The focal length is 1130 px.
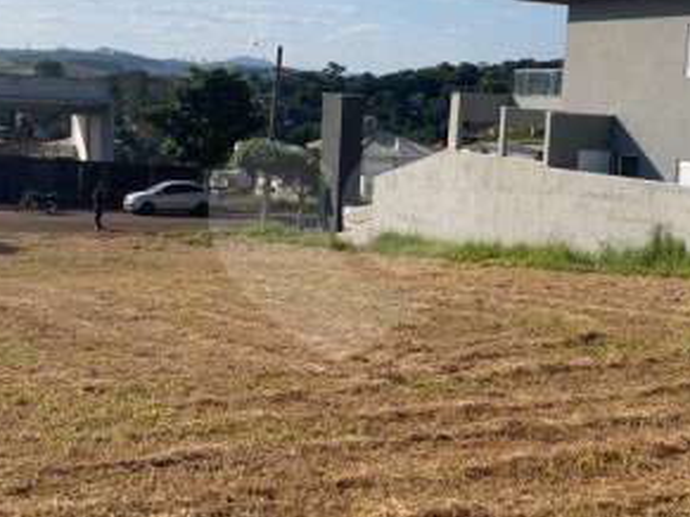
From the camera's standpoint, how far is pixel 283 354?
361 inches

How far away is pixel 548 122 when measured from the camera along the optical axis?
24.9 meters

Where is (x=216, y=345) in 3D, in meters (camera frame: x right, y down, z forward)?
(-1.08, 0.73, 9.57)

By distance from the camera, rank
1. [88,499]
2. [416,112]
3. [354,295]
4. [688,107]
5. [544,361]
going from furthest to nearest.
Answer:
[416,112]
[688,107]
[354,295]
[544,361]
[88,499]

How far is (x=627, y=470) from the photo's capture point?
19.1ft

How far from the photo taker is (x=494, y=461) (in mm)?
5974

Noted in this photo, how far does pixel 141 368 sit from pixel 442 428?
9.15ft

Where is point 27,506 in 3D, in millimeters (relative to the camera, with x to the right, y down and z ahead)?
(-1473, 1148, 5241)

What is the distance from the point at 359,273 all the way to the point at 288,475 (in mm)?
10269

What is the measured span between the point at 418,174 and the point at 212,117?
2429 cm

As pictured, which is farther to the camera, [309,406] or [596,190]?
[596,190]

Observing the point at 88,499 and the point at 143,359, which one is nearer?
the point at 88,499

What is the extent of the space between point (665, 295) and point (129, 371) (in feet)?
21.3

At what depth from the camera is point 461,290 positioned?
13.4 metres

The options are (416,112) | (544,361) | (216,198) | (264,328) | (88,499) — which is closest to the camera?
(88,499)

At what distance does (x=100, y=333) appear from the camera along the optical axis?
1026 cm

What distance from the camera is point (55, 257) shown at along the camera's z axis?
67.4 feet

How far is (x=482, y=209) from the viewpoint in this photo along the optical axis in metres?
22.6

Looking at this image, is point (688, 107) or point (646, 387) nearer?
point (646, 387)

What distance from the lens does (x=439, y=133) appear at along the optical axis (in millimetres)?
56945

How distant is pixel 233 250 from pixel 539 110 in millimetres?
9084

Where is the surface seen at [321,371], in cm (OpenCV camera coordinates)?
(-18, 84, 843)

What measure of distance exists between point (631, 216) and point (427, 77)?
1977 inches
